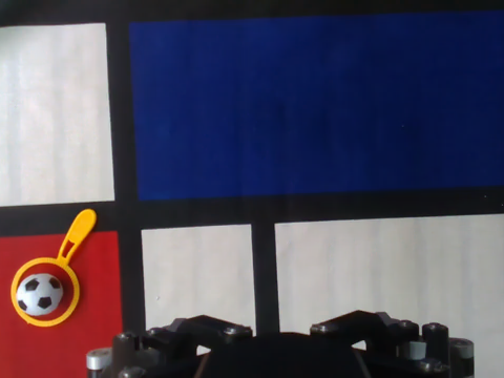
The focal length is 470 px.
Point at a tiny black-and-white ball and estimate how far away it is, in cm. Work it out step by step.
Position in the image: (40, 288)
Edges: (39, 274), (39, 315)
Size in pixels = 315 − 274 = 41 px
True size ≈ 3.4 cm
Depth = focal length × true size ÷ size in pixels = 470 × 3.4 ÷ 41 = 39.0 cm
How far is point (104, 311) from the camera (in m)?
0.422
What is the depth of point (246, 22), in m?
0.424
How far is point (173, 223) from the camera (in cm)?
42.3
